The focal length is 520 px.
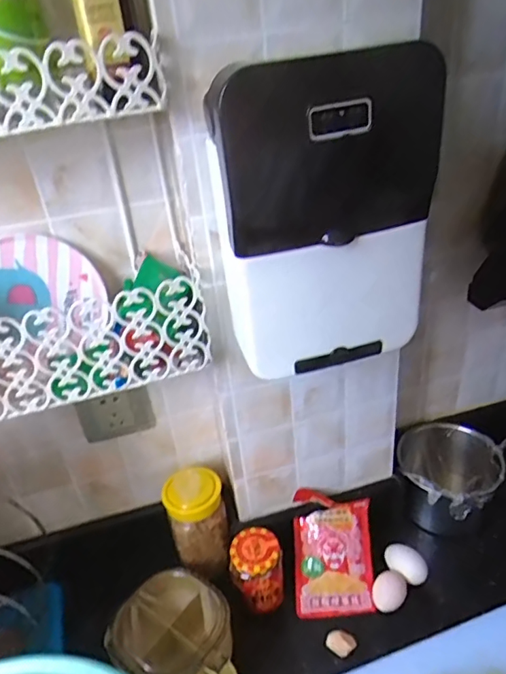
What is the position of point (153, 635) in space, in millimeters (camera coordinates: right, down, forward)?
(-129, 387, 670)

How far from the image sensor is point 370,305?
1.732 feet

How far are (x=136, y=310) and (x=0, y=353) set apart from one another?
0.134 m

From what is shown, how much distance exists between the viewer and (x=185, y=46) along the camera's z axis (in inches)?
17.26

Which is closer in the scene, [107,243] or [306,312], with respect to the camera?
[306,312]

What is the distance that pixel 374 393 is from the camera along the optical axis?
69.3 centimetres

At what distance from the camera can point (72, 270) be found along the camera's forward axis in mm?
568

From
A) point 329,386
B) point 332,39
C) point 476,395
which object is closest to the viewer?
point 332,39

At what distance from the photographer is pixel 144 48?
0.410m

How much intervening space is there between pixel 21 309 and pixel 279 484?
0.415 metres

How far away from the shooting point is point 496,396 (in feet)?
3.431

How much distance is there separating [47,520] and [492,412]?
756 mm

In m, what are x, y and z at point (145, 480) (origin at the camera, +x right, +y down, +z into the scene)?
(-0.159, 0.212, 0.766)

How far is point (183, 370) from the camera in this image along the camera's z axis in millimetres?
566

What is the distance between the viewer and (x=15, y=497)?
2.355 feet

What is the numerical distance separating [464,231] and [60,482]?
667 millimetres

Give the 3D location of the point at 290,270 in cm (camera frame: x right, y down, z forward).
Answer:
(3.4, -6.2, 47.9)

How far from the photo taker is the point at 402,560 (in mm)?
745

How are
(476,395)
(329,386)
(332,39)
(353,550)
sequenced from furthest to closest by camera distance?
(476,395)
(353,550)
(329,386)
(332,39)

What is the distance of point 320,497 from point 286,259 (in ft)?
1.403

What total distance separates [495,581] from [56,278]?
2.398 ft

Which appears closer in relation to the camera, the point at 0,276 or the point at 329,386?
the point at 0,276
